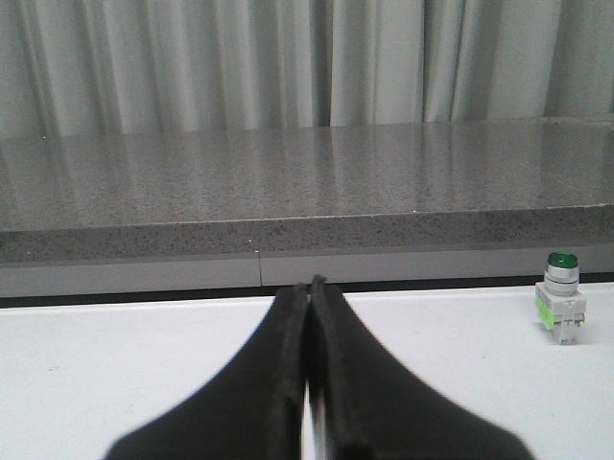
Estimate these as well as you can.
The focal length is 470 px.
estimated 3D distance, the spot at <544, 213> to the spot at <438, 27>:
67 centimeters.
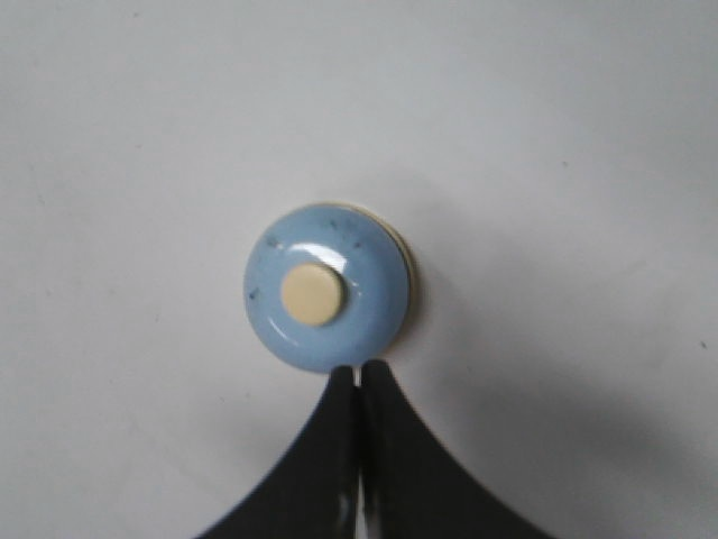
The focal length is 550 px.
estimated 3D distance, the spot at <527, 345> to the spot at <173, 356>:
14 centimeters.
